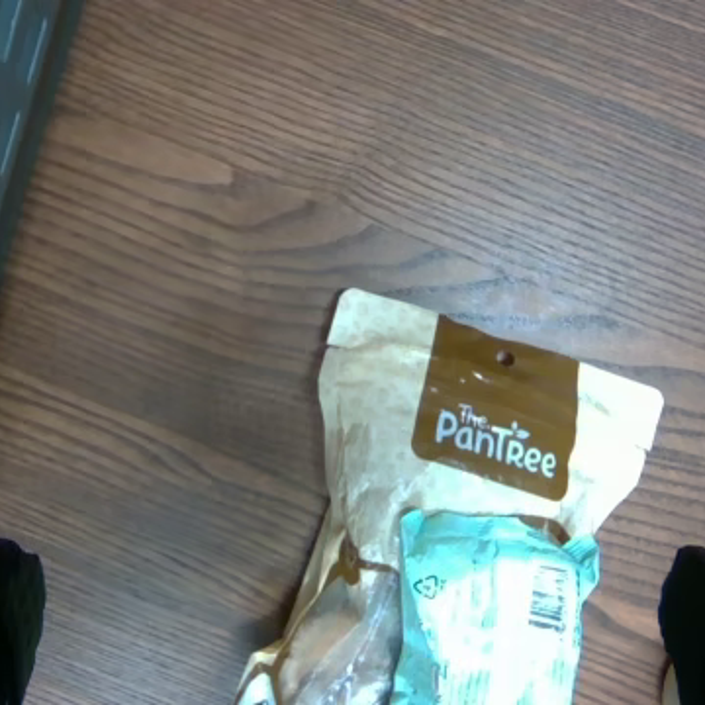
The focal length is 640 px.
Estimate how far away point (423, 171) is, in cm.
28.6
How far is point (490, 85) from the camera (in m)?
0.285
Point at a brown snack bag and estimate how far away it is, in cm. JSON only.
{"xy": [478, 427], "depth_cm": 25.8}
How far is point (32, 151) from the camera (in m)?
0.276
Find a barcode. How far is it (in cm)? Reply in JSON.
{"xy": [547, 606], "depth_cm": 23.6}
